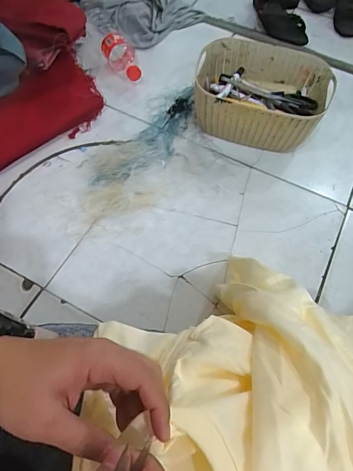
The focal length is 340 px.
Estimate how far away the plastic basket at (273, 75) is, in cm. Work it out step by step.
Edge pixels: (195, 74), (330, 104)
Physical span ≈ 28.0 cm
Apparent span = √((330 - 195)² + (104 - 74)²) = 138 px
Distance from the camera = focal length × physical span / apparent span = 340 × 28.0 / 138 = 69.0 cm
